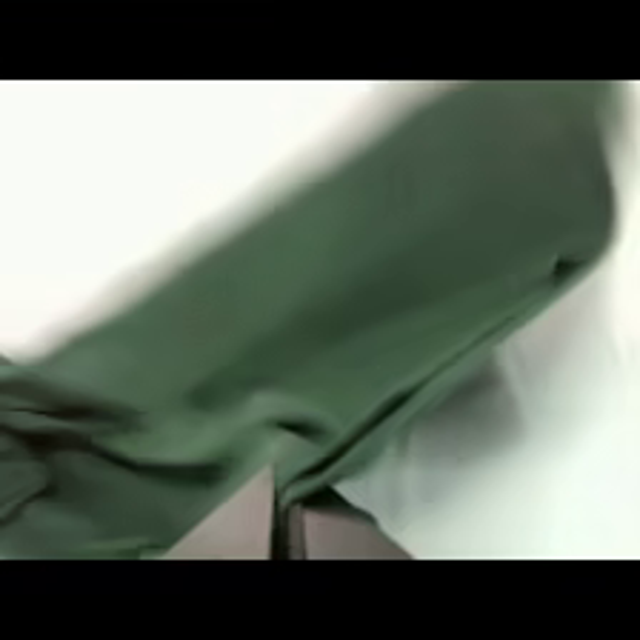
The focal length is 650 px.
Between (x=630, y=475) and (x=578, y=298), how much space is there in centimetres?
7.0

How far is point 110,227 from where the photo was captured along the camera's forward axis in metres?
0.40

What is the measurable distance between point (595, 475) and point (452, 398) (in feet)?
0.21

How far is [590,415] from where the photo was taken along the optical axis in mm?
254

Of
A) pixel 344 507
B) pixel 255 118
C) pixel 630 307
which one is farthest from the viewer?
pixel 255 118

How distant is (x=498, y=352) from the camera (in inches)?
10.82

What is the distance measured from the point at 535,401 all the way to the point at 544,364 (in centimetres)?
1.6

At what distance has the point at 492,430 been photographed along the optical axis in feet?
0.92

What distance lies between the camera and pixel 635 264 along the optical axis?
24.0 centimetres

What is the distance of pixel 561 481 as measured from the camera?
0.866 feet

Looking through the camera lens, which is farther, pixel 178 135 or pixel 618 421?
pixel 178 135

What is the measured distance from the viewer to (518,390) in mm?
272

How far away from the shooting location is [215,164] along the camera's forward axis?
34.9 centimetres

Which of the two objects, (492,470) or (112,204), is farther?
(112,204)

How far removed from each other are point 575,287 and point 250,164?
16.9 centimetres

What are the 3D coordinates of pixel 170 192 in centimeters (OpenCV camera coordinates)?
(-6.1, -9.2, 36.8)

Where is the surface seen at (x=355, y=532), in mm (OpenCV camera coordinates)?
(17, 39, 143)

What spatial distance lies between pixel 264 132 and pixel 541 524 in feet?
0.73

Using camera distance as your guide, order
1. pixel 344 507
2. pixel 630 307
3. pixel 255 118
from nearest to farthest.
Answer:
pixel 344 507, pixel 630 307, pixel 255 118

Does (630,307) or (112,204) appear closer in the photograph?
(630,307)

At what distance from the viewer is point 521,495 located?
0.28 m

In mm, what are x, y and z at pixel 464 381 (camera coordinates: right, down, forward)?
(81, 11, 284)

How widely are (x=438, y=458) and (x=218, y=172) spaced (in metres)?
0.18
